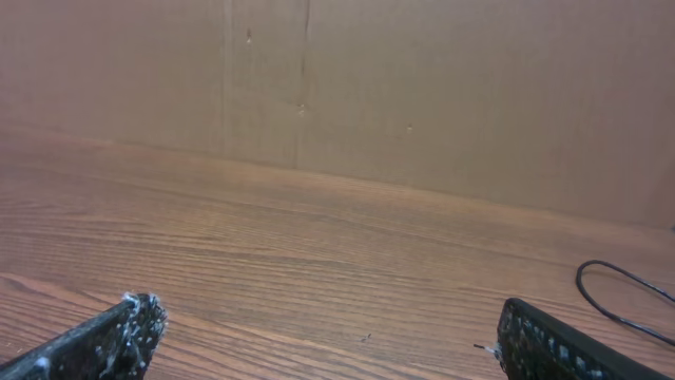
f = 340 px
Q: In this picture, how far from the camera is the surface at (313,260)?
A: The camera is separated from the surface at (313,260) by 409 millimeters.
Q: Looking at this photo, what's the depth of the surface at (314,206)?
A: From the viewpoint of this photo, the surface at (314,206) is 528 millimeters away.
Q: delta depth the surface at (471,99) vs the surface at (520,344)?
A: Taking the surface at (520,344) as the reference, the surface at (471,99) is farther away by 470 millimeters.
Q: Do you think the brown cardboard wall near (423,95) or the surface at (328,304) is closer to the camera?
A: Weighing the brown cardboard wall near (423,95) against the surface at (328,304) for camera distance, the nearer is the surface at (328,304).
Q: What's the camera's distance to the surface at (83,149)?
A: The z-distance from the camera to the surface at (83,149) is 634 millimeters.
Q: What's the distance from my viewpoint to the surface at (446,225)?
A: The surface at (446,225) sits 514 millimeters from the camera.
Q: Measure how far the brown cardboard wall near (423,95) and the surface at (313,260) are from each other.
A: From the brown cardboard wall near (423,95) to the surface at (313,260) it is 333 millimeters.
